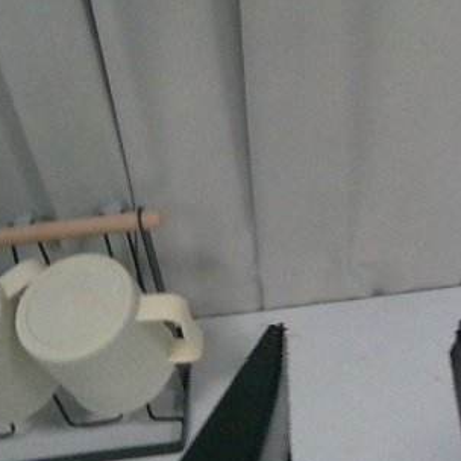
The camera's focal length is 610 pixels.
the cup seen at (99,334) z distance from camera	0.345 m
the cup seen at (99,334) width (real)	0.068 m
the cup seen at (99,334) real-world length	0.102 m
